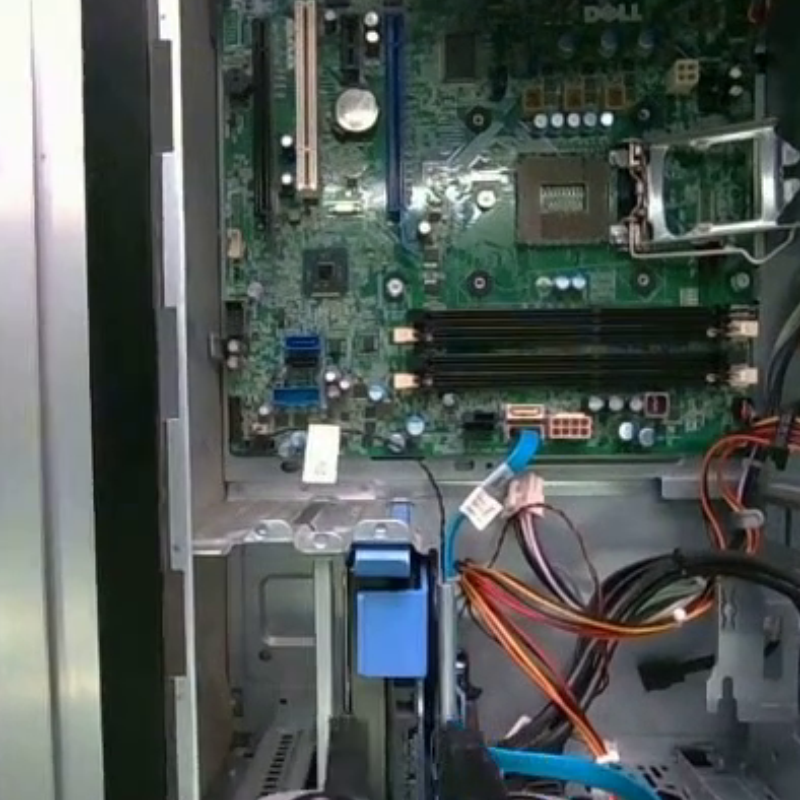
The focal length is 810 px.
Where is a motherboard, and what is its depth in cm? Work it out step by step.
Pixel: (504, 185)
Opposite edges: (225, 205), (785, 202)
Size in the image = sqrt((785 - 225)^2 + (205 - 202)^2) = 560 px
Real size: about 24.7 cm
Depth = focal length * real size / size in the image = 810 * 24.7 / 560 = 35.7 cm
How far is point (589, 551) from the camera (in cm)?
38.5
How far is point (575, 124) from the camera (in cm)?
35.9
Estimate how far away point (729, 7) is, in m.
0.357
